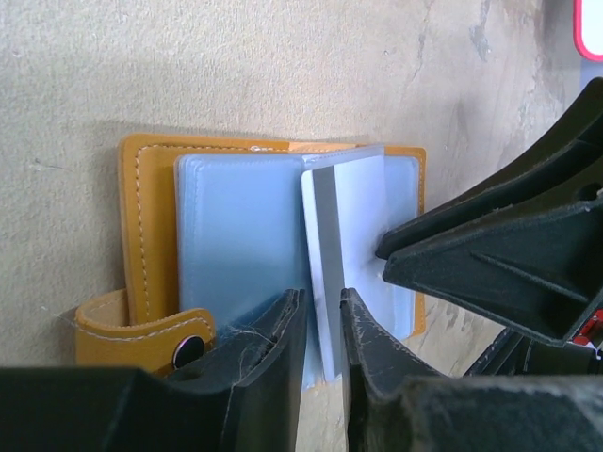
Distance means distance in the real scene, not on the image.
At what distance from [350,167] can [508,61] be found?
23.2cm

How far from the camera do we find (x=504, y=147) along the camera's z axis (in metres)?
0.32

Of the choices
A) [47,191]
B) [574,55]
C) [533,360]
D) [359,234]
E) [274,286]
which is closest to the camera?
[47,191]

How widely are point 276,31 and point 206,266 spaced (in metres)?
0.09

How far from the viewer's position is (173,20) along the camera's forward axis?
0.12 m

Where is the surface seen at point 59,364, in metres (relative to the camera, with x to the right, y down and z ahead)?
(-0.060, 0.035, 0.106)

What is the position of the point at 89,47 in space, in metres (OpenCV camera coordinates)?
(-0.051, -0.043, 0.104)

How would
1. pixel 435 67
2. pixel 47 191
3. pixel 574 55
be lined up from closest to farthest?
pixel 47 191 → pixel 435 67 → pixel 574 55

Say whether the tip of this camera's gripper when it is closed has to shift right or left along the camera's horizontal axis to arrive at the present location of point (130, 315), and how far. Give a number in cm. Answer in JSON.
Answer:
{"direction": "left", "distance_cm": 5.1}

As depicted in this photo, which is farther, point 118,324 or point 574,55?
point 574,55

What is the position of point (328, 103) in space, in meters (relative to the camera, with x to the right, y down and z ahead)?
(0.011, -0.050, 0.165)

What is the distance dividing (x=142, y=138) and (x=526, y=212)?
0.426 feet

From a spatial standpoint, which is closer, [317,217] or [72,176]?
[72,176]

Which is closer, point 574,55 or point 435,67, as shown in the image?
point 435,67

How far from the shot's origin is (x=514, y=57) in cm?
31.7

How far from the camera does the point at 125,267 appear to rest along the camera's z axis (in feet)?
0.35

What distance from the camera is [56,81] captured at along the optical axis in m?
0.10

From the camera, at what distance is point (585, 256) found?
0.479ft

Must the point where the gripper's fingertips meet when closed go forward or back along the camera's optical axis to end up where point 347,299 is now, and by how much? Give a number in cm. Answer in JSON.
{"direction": "back", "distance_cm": 2.1}

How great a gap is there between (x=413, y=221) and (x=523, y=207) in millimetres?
45

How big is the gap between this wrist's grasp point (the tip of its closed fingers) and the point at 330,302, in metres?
0.01

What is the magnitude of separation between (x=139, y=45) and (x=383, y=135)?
11.8 cm

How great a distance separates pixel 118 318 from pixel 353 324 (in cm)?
6.0

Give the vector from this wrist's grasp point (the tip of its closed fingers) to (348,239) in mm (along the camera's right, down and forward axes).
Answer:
(11, -21, 15)

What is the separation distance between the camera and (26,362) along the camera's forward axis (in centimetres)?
10.1

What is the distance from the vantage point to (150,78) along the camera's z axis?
0.12m

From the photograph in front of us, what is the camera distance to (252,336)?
0.10 m
